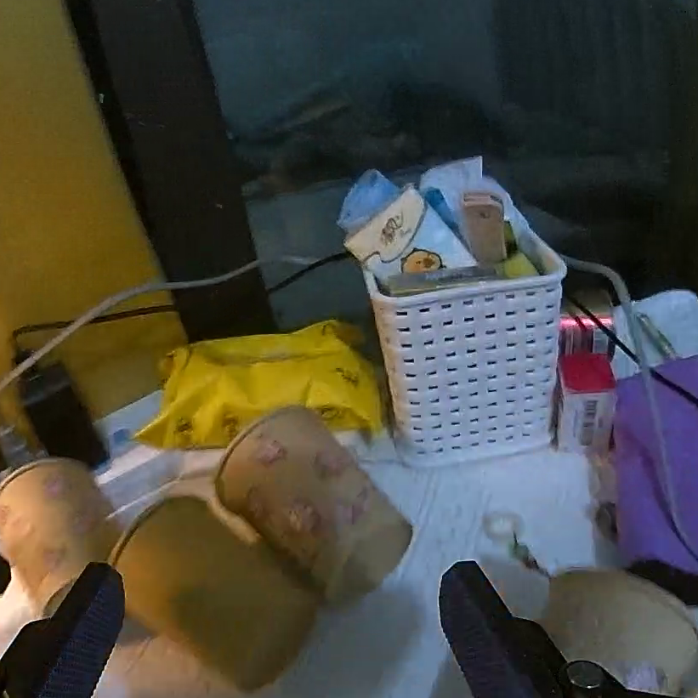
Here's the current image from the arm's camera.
To reach the white basket at pixel <468, 366> from the image centre, should the gripper move towards or away from the image's left edge?
(A) towards (B) away from
(B) away from
In a right-to-left scan of the image, is the plain cup at pixel <212, 595> met before or after the midpoint?
(A) after (B) before
(A) after
